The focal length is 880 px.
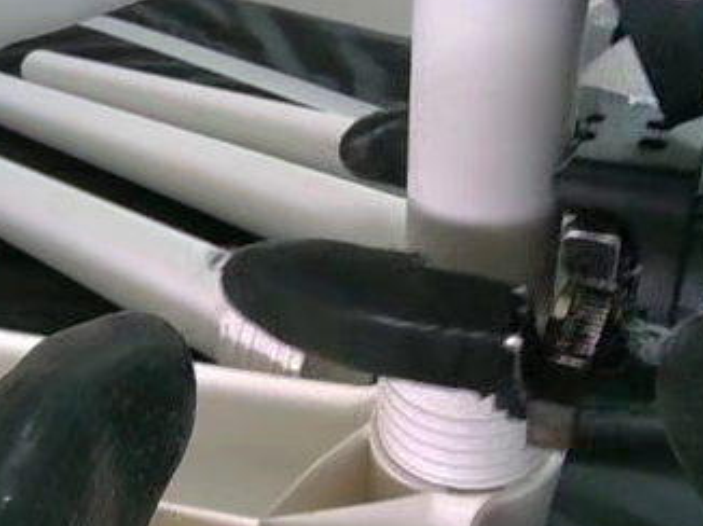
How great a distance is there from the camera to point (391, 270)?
193 mm

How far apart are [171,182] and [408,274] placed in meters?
0.271

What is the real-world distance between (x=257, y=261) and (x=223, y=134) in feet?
0.933

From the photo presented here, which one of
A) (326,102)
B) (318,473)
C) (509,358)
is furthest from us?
(326,102)

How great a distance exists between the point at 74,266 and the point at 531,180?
9.22 inches

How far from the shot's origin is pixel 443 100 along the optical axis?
0.652 ft

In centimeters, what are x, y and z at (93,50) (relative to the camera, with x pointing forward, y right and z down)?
(61.6, -18.0, -14.8)

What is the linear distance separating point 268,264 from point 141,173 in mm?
264

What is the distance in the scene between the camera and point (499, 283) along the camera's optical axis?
0.183 m

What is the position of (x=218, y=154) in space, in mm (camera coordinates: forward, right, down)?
(433, -65, -53)

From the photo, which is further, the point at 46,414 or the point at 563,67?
the point at 563,67

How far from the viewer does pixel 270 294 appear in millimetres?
203

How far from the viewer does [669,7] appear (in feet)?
0.555

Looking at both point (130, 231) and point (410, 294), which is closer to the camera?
point (410, 294)

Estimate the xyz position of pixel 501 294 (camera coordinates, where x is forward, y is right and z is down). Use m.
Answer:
(0.181, 0.031, 0.007)

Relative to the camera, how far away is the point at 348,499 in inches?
9.64

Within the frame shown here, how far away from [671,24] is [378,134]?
10.1 cm

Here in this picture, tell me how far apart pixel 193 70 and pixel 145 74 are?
0.058 metres

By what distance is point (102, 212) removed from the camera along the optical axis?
36.6 cm

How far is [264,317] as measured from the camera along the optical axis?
20.9cm

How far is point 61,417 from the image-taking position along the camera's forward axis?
0.072 metres

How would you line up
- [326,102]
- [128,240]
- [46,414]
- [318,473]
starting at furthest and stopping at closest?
[326,102], [128,240], [318,473], [46,414]

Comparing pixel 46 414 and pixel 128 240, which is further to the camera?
pixel 128 240
